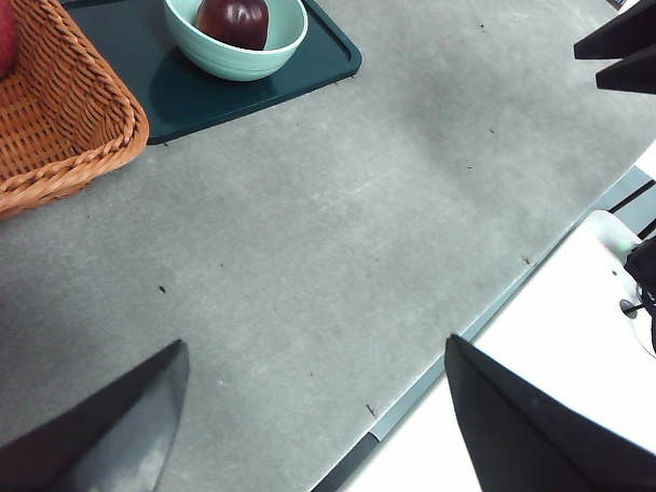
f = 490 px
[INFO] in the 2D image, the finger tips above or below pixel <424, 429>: above
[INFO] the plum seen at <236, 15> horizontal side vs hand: left
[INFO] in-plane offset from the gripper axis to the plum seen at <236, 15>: left 0.067 m / up 0.097 m
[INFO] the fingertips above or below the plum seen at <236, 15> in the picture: below
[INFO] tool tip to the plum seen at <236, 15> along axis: 0.325 m
